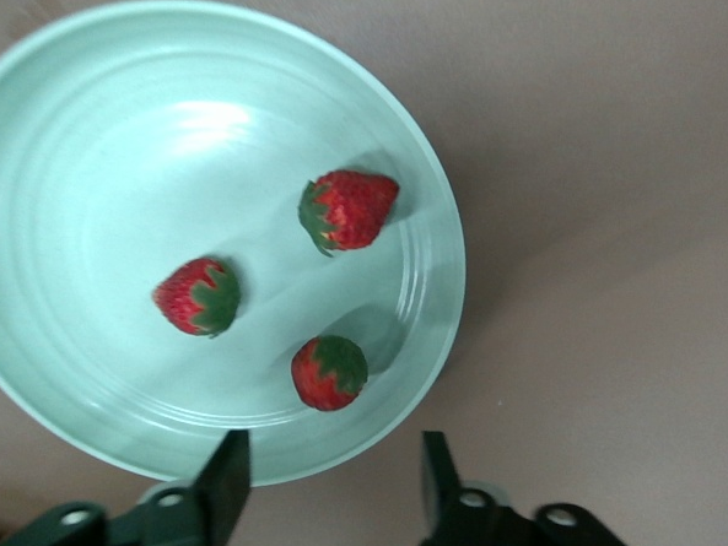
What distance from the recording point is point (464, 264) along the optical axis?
0.605ft

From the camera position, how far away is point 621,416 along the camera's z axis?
24.1 cm

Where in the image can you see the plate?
(80, 123)

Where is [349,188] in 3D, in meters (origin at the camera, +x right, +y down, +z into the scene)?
(-0.005, -0.029, 0.164)

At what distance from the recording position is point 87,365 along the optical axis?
0.675 feet

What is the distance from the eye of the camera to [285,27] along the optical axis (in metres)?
0.150

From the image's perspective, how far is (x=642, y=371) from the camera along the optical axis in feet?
0.760

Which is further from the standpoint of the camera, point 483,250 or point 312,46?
point 483,250

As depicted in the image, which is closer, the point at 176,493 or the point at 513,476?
the point at 176,493

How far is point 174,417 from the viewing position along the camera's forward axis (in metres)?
0.218

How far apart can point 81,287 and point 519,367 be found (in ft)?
0.657

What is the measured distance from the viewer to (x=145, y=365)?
8.37 inches

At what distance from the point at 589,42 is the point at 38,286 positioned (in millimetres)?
238

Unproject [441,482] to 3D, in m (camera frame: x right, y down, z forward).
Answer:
(0.020, 0.055, 0.124)

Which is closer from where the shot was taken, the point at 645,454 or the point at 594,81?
the point at 594,81

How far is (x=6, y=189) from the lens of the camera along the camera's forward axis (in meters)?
0.176

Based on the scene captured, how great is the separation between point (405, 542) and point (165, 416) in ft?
0.501

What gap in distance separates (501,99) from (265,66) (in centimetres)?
9.0
